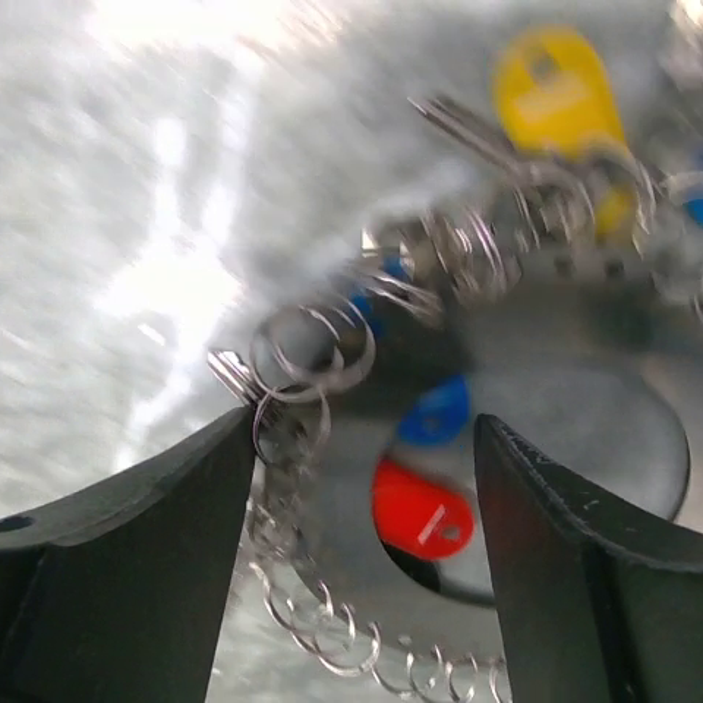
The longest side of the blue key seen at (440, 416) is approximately 2.1 cm.
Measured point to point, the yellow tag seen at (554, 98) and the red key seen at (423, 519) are 11.0 cm apart.
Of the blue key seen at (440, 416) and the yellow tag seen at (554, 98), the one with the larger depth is the blue key.
